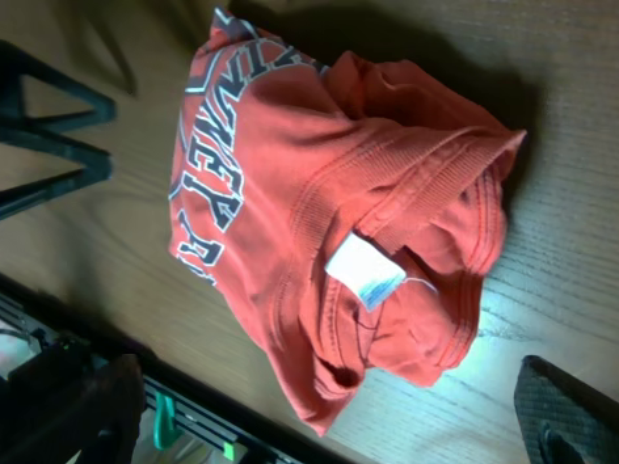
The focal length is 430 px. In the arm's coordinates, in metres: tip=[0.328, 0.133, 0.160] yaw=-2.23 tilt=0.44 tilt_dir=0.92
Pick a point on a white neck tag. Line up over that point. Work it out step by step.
White neck tag: pixel (359, 266)
Spot straight below the gripper: (440, 214)
Error right in the image ≈ -0.035 m
Error up in the image ≈ -0.033 m
Image right, in the arm's axes = (cos(yaw), sin(yaw)) = (cos(-2.23), sin(-2.23)) = (-0.612, -0.790)
Image up, in the arm's axes = (-sin(yaw), cos(yaw)) = (0.790, -0.612)
Move = error right · image right + error up · image up = -0.035 · (-0.612, -0.790) + (-0.033) · (0.790, -0.612) = (-0.005, 0.048) m
Goal = tip + move = (0.328, 0.133) + (-0.005, 0.048) = (0.323, 0.181) m
Length of the move = √((-0.005)² + 0.048²) = 0.048 m
Already lined up (within 0.02 m)? 0.048 ≥ 0.02, so no
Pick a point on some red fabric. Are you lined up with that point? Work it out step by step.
Red fabric: pixel (362, 152)
Spot straight below the gripper: (440, 214)
Error right in the image ≈ -0.035 m
Error up in the image ≈ 0.025 m
Image right, in the arm's axes = (cos(yaw), sin(yaw)) = (cos(-2.23), sin(-2.23)) = (-0.612, -0.790)
Image up, in the arm's axes = (-sin(yaw), cos(yaw)) = (0.790, -0.612)
Move = error right · image right + error up · image up = -0.035 · (-0.612, -0.790) + 0.025 · (0.790, -0.612) = (0.041, 0.012) m
Goal = tip + move = (0.328, 0.133) + (0.041, 0.012) = (0.369, 0.145) m
Length of the move = √(0.041² + 0.012²) = 0.043 m
Lined up (within 0.02 m)? 0.043 ≥ 0.02, so no
